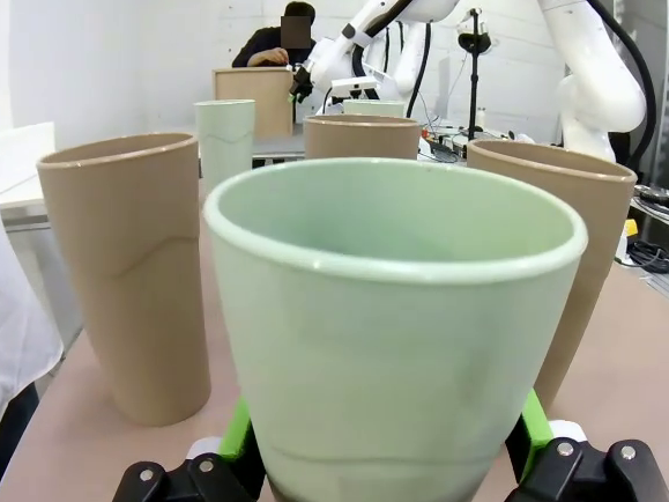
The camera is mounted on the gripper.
- point (118, 465) depth from viewpoint: 0.188 m
- range point (131, 404) to point (333, 177): 0.189 m
- distance between point (356, 320) and point (497, 316): 0.022 m
- depth reading for point (131, 404): 0.214 m
